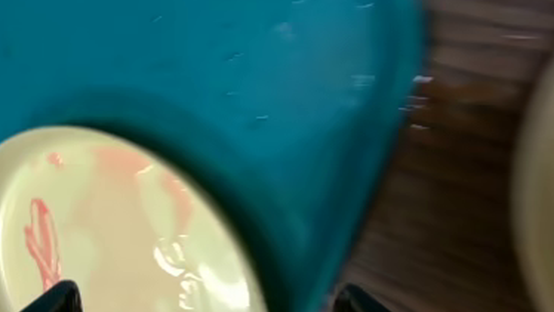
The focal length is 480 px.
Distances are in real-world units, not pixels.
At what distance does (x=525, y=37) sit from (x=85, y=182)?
198 mm

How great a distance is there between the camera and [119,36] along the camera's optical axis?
0.692 feet

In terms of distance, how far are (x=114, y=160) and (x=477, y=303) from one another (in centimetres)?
16.5

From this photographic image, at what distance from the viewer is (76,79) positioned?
0.22 metres

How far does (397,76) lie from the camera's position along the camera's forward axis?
0.18m

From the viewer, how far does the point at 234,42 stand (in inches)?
7.71

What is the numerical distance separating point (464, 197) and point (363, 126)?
0.04m

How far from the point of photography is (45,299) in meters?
0.08

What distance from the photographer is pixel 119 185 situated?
0.754 ft

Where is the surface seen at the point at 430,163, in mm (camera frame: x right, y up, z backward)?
(55, -2, -188)

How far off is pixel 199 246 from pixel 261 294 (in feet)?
0.12

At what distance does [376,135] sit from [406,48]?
34 mm

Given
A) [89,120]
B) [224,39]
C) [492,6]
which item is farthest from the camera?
[89,120]

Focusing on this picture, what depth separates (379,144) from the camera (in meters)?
0.19

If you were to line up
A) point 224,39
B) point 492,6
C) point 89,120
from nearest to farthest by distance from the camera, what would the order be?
point 492,6
point 224,39
point 89,120

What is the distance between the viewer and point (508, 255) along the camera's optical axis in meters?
0.19

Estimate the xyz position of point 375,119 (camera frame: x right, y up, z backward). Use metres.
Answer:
(0.036, 0.014, -0.188)

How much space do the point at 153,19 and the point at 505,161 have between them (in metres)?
0.15

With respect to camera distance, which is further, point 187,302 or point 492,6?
point 187,302

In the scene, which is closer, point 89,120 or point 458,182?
point 458,182

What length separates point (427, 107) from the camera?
0.600 feet

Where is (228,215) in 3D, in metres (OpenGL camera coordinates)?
(-0.022, -0.026, -0.216)

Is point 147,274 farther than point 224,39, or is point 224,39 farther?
point 147,274
